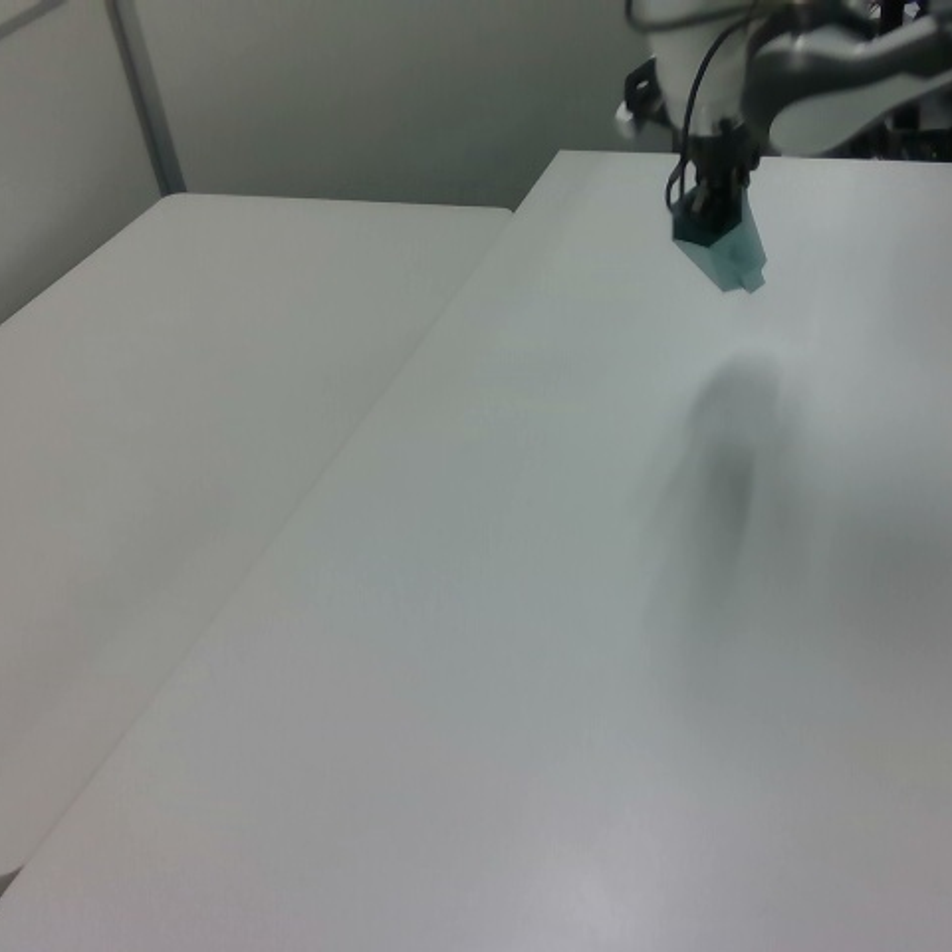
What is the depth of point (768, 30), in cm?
94.3
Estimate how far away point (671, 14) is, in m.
0.964
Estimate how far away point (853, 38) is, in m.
0.912
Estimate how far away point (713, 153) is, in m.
1.118
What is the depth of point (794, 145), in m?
0.955
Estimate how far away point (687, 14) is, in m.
0.957
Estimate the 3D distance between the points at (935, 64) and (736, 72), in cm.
18.5
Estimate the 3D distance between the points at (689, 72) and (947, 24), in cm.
22.2
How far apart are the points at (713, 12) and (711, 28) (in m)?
0.015
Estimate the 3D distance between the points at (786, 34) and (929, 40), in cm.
10.7
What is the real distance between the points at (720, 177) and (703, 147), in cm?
5.6
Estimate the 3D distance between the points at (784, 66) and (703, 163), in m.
0.223
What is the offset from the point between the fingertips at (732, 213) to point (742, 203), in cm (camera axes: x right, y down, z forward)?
0.7, -0.7, -1.7
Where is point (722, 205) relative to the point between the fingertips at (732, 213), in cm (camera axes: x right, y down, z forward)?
-2.1, 0.4, -5.7
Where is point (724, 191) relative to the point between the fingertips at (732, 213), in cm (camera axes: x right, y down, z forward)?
-2.1, -0.7, -6.6
